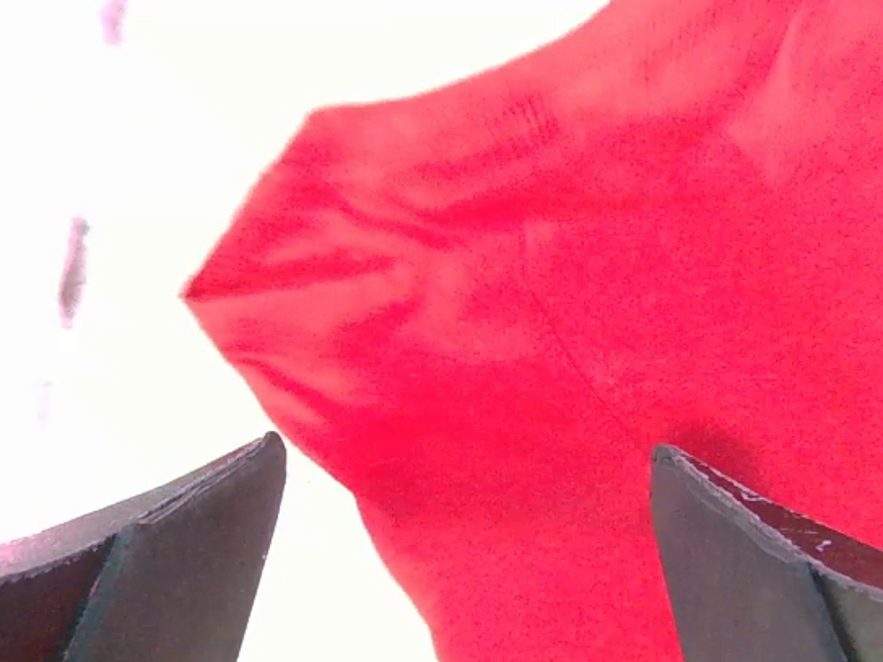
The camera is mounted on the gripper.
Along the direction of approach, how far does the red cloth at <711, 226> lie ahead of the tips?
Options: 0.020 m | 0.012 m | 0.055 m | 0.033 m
0.055 m
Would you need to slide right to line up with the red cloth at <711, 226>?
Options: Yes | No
Yes
